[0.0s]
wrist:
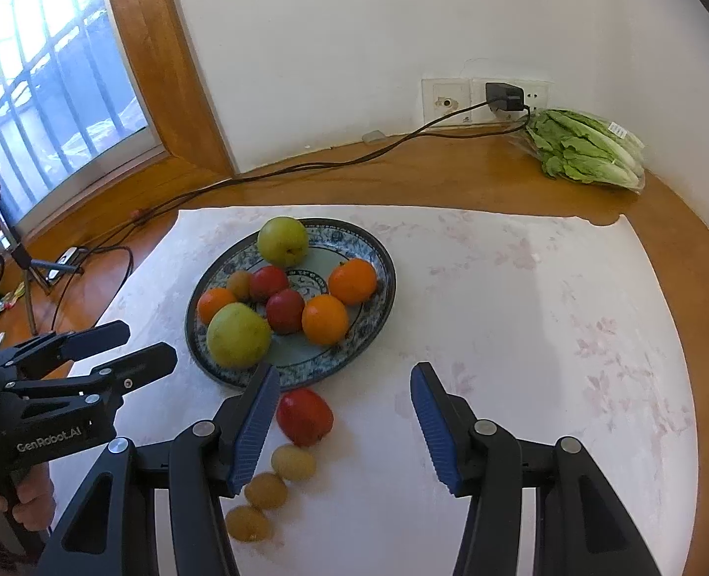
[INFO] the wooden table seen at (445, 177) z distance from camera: 14.1 inches
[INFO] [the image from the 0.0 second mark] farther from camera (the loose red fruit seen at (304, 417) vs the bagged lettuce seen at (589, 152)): The bagged lettuce
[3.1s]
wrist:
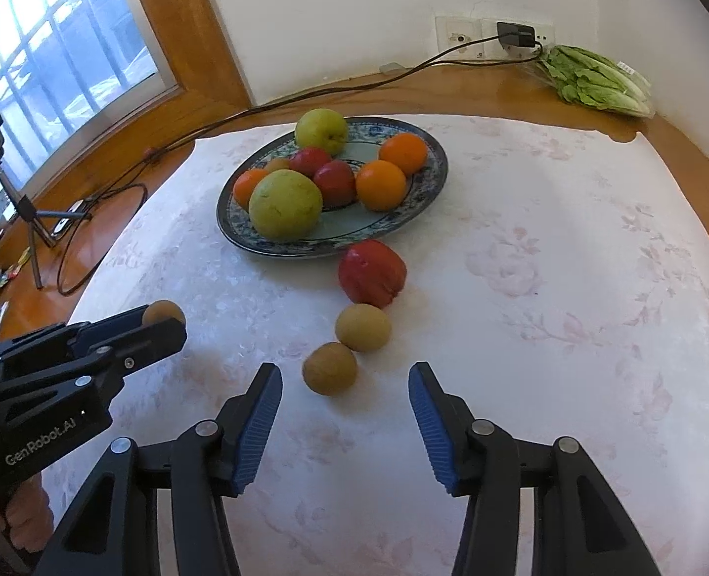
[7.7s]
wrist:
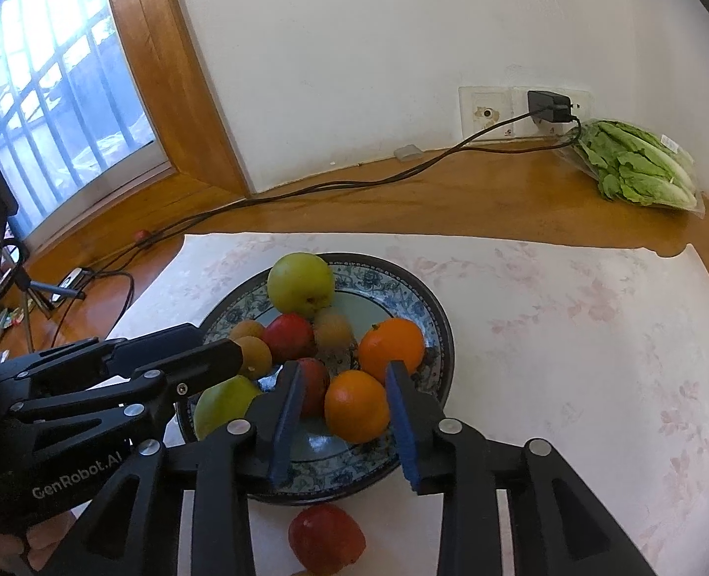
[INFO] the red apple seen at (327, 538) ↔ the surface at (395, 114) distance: 17.8 inches
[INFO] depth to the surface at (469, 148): 15.2 inches
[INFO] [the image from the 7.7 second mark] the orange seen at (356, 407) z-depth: 5.1 inches
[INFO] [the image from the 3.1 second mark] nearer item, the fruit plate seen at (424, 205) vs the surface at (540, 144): The fruit plate seen at (424, 205)
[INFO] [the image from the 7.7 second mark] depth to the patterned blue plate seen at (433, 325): 6.7 inches
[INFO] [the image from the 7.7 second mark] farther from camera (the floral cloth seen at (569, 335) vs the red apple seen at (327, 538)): The floral cloth
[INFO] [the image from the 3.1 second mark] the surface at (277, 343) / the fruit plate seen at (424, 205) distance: 4.5 inches
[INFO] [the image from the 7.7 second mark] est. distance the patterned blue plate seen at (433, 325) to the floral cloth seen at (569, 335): 3.6 inches
